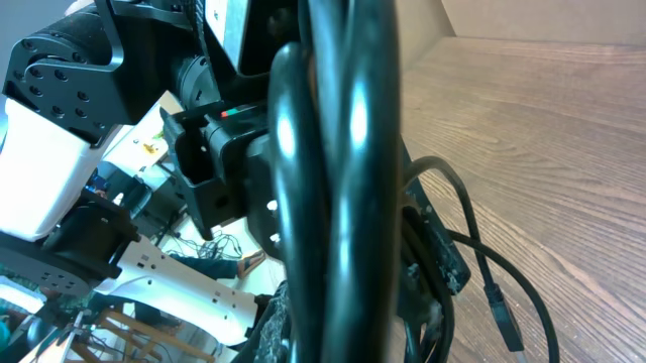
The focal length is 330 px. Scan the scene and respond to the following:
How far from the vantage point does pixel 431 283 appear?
0.384ft

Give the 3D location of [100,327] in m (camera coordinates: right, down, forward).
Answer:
(-1.115, 0.749, 1.646)

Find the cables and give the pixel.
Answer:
[338, 151]

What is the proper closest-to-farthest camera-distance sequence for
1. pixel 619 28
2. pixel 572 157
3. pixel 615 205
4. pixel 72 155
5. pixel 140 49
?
pixel 140 49
pixel 72 155
pixel 615 205
pixel 572 157
pixel 619 28

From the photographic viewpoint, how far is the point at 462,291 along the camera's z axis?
0.471 metres

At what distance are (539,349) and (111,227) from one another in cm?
50.8

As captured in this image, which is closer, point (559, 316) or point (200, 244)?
point (559, 316)

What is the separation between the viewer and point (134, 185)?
353.7 cm

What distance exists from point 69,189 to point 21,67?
117 millimetres

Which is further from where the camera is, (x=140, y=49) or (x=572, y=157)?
(x=572, y=157)

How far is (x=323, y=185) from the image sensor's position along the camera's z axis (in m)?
0.062

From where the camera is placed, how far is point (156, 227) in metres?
3.775

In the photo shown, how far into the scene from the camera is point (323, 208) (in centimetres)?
6.2

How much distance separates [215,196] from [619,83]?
0.680 m

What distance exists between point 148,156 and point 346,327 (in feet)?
13.039

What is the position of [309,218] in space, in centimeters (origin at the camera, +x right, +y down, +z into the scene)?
(-0.2, 0.7, 6.2)

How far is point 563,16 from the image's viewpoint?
0.628 metres

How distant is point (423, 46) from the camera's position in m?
1.016
